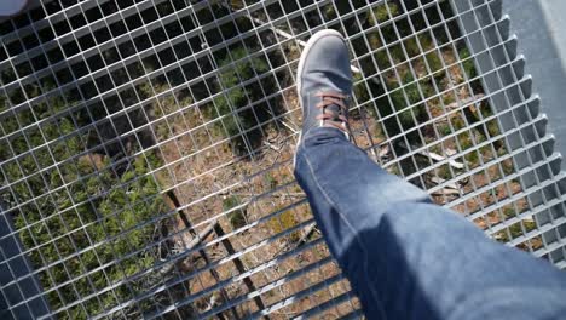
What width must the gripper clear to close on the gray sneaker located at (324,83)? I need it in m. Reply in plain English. The real-world width of the gray sneaker located at (324,83) is close to 0.11 metres.
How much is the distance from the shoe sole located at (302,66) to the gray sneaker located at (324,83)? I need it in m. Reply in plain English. As the crow flies, the shoe sole located at (302,66) to the gray sneaker located at (324,83) is 0.06 metres.
